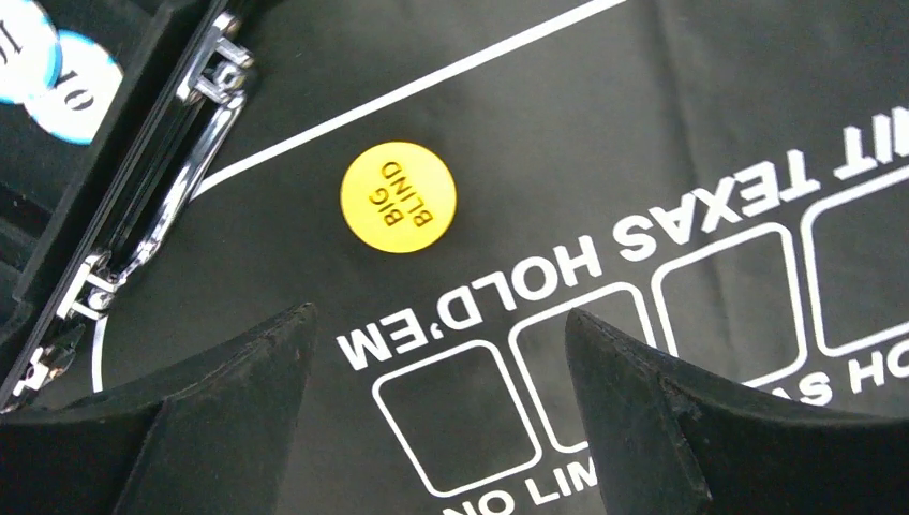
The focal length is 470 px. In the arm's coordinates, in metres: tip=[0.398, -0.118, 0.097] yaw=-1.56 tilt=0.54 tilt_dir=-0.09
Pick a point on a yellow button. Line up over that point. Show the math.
Yellow button: pixel (399, 193)
Spot straight below the gripper: (430, 248)
Gap right in the image ≈ -0.015 m
Gap up in the image ≈ 0.026 m
Image right, in the arm's axes = (cos(yaw), sin(yaw)) = (cos(-1.56), sin(-1.56)) = (0.011, -1.000)
Image up, in the arm's axes = (-sin(yaw), cos(yaw)) = (1.000, 0.011)
Move = gap right × image right + gap up × image up = -0.015 × (0.011, -1.000) + 0.026 × (1.000, 0.011) = (0.026, 0.015) m
Goal = tip + move = (0.398, -0.118) + (0.026, 0.015) = (0.424, -0.103) m
Length of the move = √(0.026² + 0.015²) = 0.030 m
Lined up already (within 0.02 m)? 0.030 ≥ 0.02, so no
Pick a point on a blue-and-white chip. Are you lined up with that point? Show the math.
Blue-and-white chip: pixel (68, 109)
Spot straight below the gripper: (430, 248)
Gap right in the image ≈ -0.141 m
Gap up in the image ≈ 0.062 m
Image right, in the arm's axes = (cos(yaw), sin(yaw)) = (cos(-1.56), sin(-1.56)) = (0.011, -1.000)
Image up, in the arm's axes = (-sin(yaw), cos(yaw)) = (1.000, 0.011)
Move = gap right × image right + gap up × image up = -0.141 × (0.011, -1.000) + 0.062 × (1.000, 0.011) = (0.060, 0.142) m
Goal = tip + move = (0.398, -0.118) + (0.060, 0.142) = (0.458, 0.024) m
Length of the move = √(0.060² + 0.142²) = 0.154 m
Lined up (within 0.02 m)? 0.154 ≥ 0.02, so no
